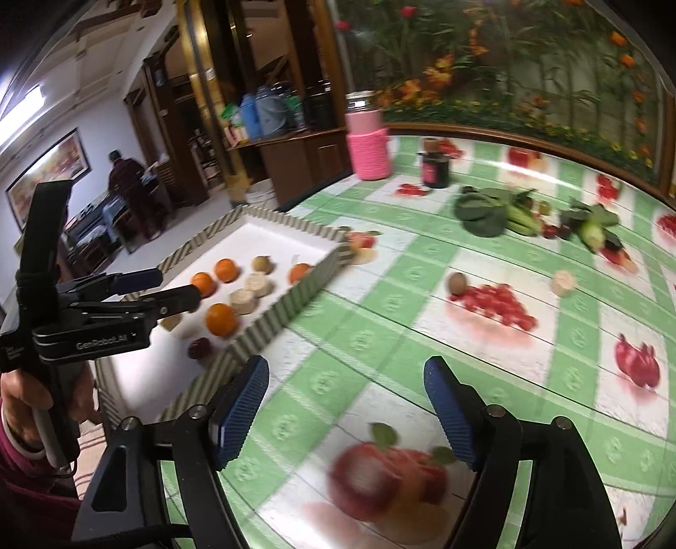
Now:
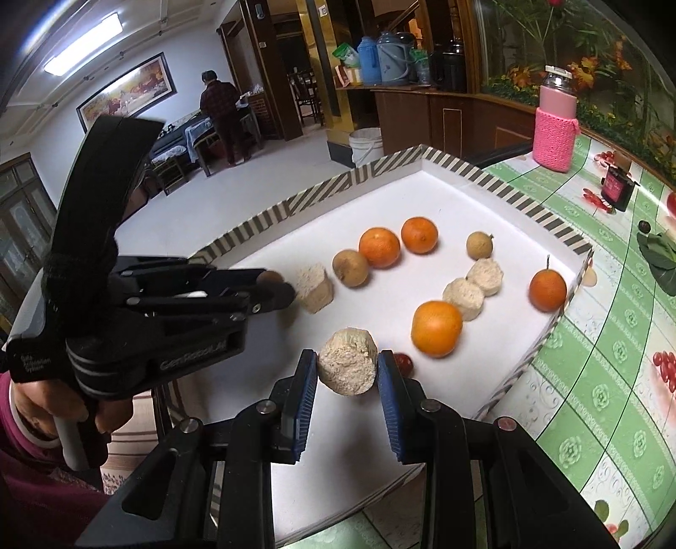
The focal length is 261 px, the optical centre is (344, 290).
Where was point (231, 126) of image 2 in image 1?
[141, 201]
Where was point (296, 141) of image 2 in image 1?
[203, 205]
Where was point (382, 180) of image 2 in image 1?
[216, 239]
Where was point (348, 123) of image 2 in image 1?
[244, 180]
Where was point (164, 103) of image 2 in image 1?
[82, 182]
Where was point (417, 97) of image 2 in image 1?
[295, 143]
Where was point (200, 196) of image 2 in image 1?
hidden
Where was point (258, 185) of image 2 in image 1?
hidden
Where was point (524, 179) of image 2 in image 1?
[337, 199]
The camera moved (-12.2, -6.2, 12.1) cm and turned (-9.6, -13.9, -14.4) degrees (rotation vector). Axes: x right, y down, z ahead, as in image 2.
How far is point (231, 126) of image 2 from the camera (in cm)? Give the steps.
Match in image 1: (141, 201)
Lens distortion: too large to triangulate
Depth by eye ≈ 257.7 cm
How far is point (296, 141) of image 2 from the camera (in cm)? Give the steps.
Match in image 1: (203, 205)
Lens distortion: too large to triangulate
Depth by eye ≈ 303.8 cm
